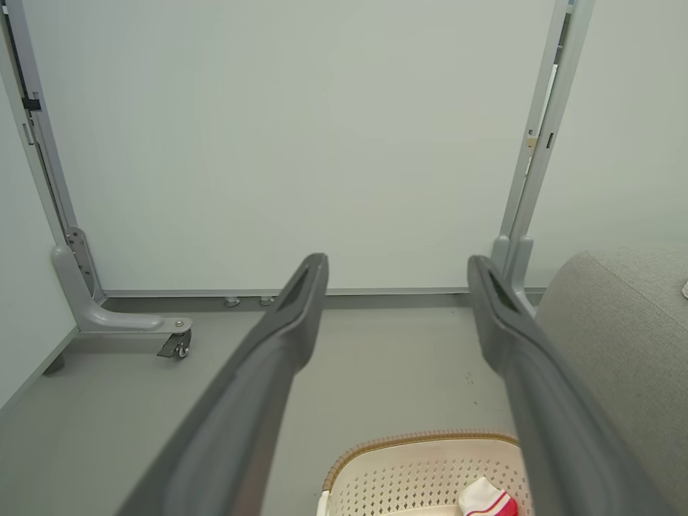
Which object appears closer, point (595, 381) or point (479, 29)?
point (595, 381)

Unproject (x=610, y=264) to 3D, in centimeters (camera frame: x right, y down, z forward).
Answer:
(44.8, 1.2, 53.7)

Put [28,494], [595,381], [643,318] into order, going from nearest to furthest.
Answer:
[643,318]
[595,381]
[28,494]

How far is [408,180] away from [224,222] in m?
0.414

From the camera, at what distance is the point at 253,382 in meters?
0.071

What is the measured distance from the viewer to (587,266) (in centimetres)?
57.3

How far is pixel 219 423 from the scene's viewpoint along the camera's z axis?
0.211 ft

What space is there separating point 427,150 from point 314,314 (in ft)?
2.353

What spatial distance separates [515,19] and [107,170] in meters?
0.851

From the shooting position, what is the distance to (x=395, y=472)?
1.568 feet

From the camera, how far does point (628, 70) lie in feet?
2.174

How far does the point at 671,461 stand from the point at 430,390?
41.0 centimetres

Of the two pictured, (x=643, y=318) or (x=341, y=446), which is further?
(x=341, y=446)

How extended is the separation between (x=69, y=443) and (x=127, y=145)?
1.755 feet

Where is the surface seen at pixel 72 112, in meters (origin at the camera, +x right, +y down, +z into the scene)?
(-0.495, -0.268, 0.674)

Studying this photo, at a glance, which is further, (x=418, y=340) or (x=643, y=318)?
(x=418, y=340)

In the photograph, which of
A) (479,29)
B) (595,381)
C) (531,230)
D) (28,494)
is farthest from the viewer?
(531,230)

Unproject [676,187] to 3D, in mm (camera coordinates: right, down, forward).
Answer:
(872, -185, 798)

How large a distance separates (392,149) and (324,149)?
0.469 feet

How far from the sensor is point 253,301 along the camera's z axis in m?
0.973

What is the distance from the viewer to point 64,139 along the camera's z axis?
69.6cm

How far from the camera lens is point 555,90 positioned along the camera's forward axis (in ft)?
2.259

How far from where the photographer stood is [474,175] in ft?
2.529
